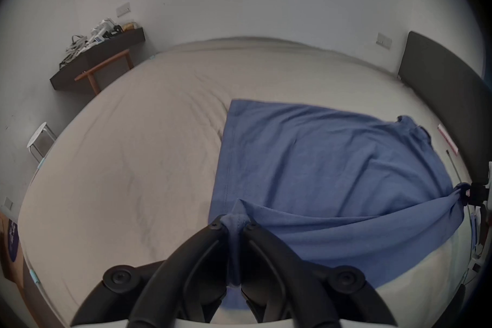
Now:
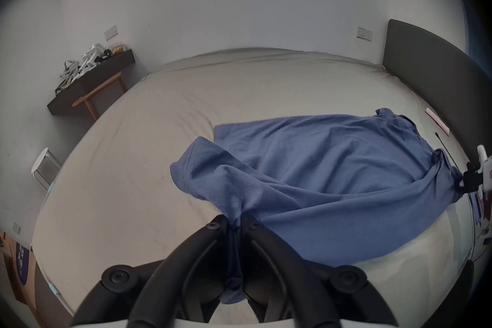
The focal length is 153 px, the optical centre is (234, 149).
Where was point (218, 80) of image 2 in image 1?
[233, 63]
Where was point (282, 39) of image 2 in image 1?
[301, 33]
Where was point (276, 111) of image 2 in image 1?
[297, 101]
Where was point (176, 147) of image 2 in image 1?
[181, 128]
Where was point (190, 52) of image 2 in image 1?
[203, 35]
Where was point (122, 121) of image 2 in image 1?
[123, 96]
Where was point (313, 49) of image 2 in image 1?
[331, 48]
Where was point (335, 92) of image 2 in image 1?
[355, 92]
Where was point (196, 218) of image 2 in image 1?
[199, 216]
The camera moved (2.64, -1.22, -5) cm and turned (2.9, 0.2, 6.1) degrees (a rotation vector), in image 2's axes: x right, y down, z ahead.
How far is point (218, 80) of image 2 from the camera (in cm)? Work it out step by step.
In image 1: (233, 63)
Lens distortion: too large to triangulate
Depth by eye ≈ 60.4 cm
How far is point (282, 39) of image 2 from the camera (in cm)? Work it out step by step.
In image 1: (301, 33)
Lens distortion: too large to triangulate
Depth by eye ≈ 91.4 cm
